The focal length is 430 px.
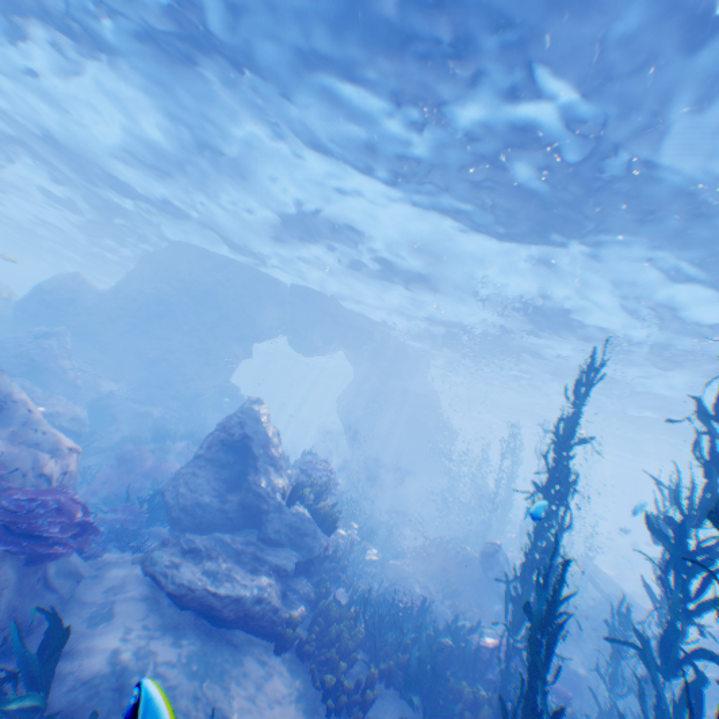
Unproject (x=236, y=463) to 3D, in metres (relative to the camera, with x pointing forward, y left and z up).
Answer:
(11.14, 3.21, -2.67)

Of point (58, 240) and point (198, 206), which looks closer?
point (198, 206)

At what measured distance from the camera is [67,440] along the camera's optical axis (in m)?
10.1

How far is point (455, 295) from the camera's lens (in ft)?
72.4

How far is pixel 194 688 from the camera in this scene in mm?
6025

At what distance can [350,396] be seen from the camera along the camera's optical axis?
36.6 m

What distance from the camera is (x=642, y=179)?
1094 cm

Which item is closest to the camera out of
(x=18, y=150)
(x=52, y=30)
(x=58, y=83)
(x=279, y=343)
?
(x=52, y=30)

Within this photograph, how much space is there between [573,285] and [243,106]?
1353 centimetres

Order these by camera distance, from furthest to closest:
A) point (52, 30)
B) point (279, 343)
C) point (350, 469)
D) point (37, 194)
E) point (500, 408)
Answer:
1. point (279, 343)
2. point (500, 408)
3. point (350, 469)
4. point (37, 194)
5. point (52, 30)

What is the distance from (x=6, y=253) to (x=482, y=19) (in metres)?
26.7

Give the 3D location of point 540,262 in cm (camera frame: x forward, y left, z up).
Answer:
(1630, -669, 365)

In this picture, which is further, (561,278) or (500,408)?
(500,408)

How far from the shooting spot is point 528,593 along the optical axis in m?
7.70

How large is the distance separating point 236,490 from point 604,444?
5516cm

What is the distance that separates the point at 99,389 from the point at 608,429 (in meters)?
44.4

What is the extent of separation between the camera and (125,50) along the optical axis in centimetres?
1169

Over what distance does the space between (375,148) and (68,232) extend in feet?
105

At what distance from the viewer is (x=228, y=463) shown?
36.5 feet

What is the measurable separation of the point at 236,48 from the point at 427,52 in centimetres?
486

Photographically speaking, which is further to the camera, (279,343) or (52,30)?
(279,343)

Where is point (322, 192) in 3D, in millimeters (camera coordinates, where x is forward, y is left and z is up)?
(16066, 1402, 6280)

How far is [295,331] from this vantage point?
30162 mm
